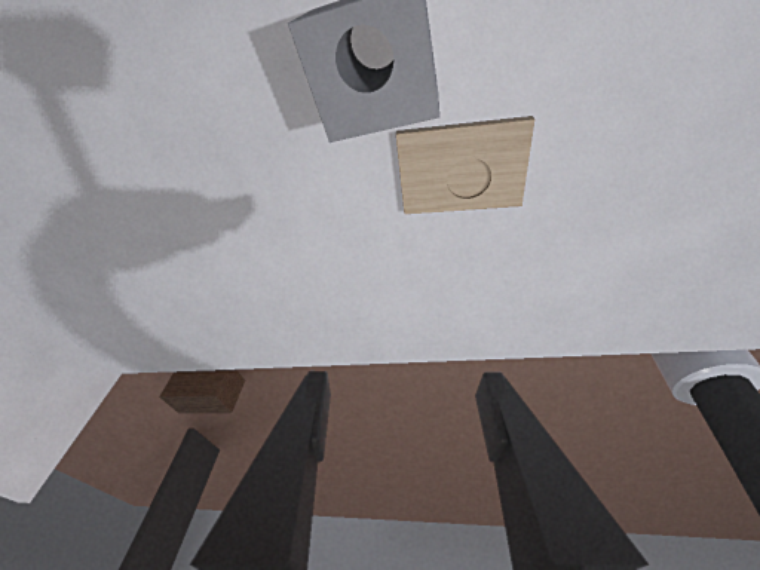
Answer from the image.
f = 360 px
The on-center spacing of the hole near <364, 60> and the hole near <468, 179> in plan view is 12 centimetres.
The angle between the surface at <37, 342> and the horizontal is 90 degrees.
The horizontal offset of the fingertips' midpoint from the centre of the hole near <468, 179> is 5 centimetres.
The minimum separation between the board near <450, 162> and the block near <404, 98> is 2 centimetres.
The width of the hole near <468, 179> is 4 centimetres.
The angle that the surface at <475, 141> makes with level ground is 0 degrees.
